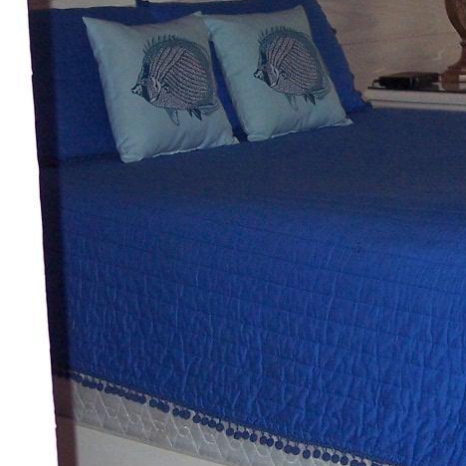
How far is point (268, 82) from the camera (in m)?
4.33
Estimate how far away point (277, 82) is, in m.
4.33
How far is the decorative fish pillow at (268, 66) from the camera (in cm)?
440.0
